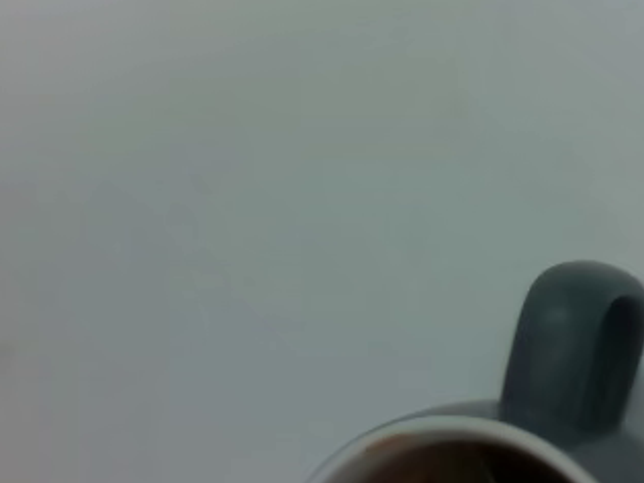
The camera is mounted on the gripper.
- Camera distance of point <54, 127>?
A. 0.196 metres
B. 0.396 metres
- B.
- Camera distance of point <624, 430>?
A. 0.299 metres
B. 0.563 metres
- A.
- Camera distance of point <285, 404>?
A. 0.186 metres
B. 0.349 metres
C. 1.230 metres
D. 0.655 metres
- B.
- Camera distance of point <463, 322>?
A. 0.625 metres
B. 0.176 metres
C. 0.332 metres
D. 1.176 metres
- C.
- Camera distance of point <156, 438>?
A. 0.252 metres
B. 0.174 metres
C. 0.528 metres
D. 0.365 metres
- D.
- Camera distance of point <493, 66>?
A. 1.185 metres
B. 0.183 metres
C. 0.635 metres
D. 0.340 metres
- D.
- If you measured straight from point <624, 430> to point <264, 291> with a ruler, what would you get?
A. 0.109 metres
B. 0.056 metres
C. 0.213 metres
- A.
